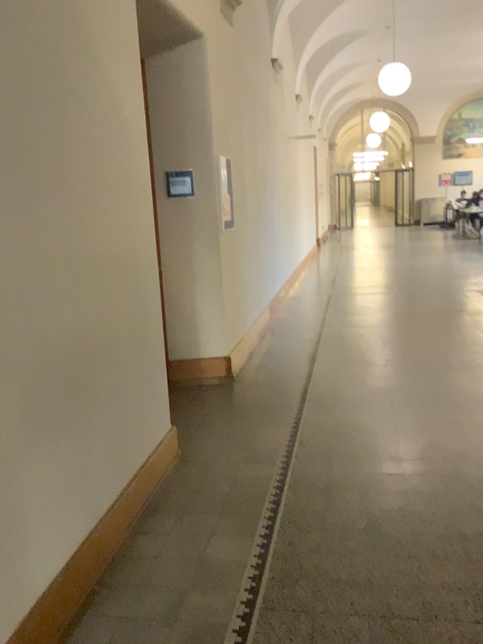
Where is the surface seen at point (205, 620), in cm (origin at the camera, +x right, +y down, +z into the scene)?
(-13, 109, 235)

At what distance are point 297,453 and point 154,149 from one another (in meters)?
2.61

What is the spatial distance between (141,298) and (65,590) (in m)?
1.44

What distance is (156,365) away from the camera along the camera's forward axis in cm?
366

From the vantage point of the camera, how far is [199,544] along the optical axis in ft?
9.37

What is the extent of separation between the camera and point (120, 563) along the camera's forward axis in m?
2.74

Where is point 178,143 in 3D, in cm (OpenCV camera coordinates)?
(-49, -138, 498)

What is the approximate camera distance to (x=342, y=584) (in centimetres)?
252

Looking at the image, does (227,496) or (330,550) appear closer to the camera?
(330,550)

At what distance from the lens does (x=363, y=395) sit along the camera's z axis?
4742 millimetres

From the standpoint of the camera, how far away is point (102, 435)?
2798 millimetres

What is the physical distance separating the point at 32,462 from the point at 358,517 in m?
1.57

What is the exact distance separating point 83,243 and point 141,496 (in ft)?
4.29

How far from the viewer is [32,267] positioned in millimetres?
2196

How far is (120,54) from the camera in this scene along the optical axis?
307 centimetres

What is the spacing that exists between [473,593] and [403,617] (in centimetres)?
31

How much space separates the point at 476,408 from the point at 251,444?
160 centimetres

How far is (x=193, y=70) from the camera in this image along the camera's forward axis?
485 centimetres

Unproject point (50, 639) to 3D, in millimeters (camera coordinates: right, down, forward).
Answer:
(-652, 1084, 2210)
